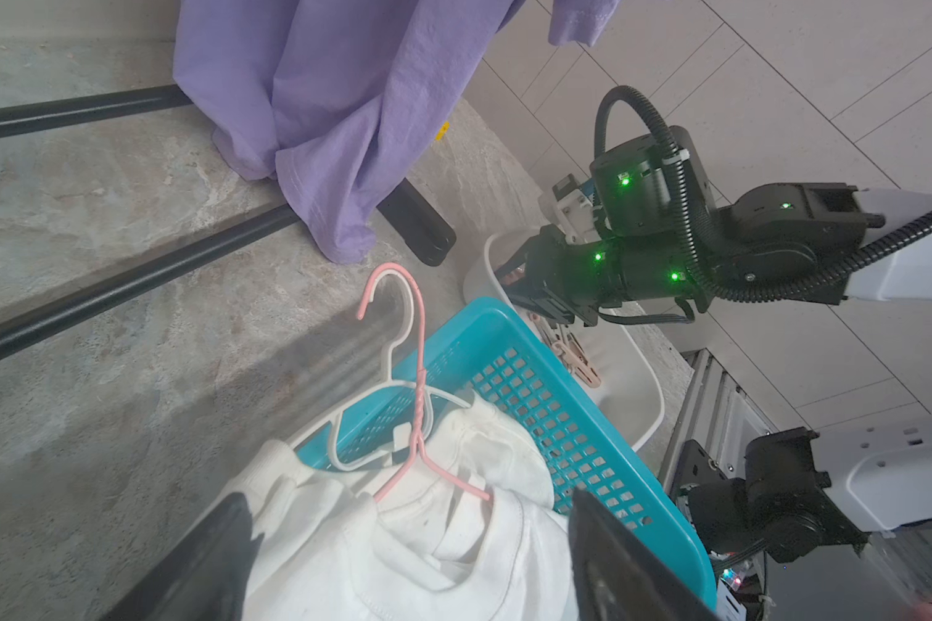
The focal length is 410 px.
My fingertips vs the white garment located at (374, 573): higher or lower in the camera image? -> Higher
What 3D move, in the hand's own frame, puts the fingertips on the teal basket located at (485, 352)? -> 63 millimeters right, 135 millimeters down and 228 millimeters forward
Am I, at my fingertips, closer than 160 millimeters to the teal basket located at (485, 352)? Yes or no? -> No
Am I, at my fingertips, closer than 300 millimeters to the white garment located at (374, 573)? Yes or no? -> Yes
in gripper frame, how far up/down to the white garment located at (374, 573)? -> 116 millimeters down
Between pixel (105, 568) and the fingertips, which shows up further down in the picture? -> Pixel (105, 568)
